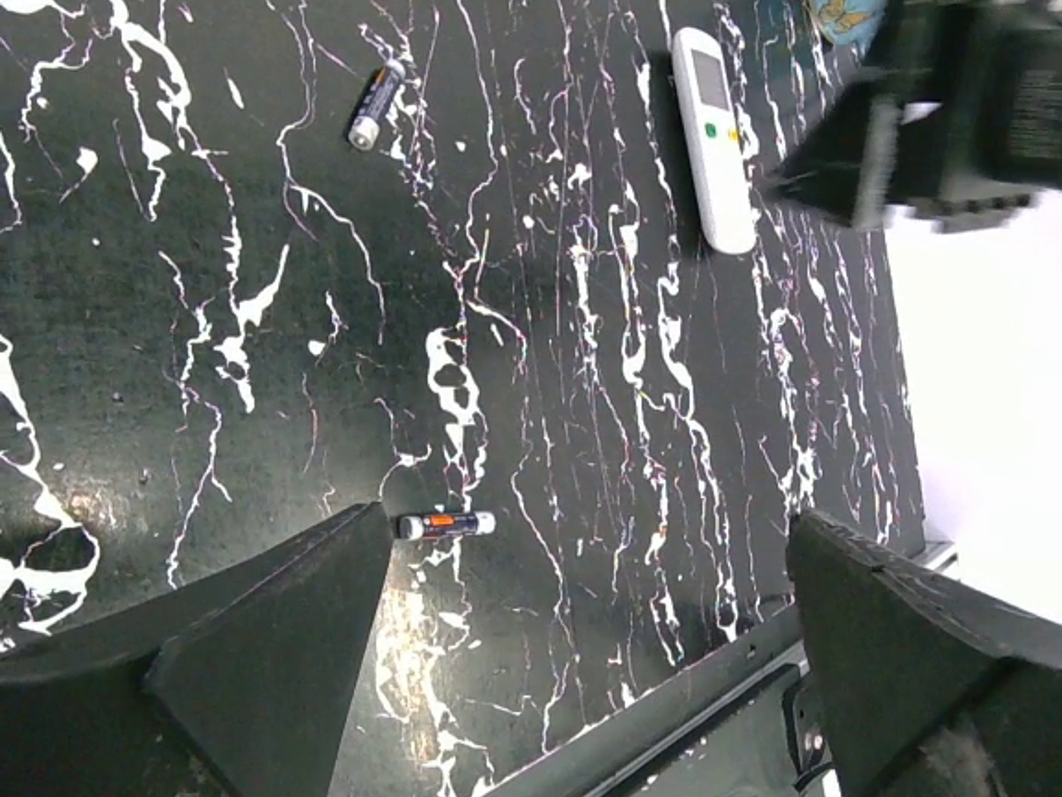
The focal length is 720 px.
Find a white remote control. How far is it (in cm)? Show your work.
Pixel: (697, 69)
Opposite edges: (691, 28), (733, 253)
Span in the image = sqrt((733 - 691)**2 + (253 - 28)**2) = 229 px
Physical span ~ 14.9 cm
Depth = focal length * physical span / span in the image = 720 * 14.9 / 229 = 46.8 cm
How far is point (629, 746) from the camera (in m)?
0.384
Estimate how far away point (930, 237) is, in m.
0.742
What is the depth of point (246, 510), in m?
0.249
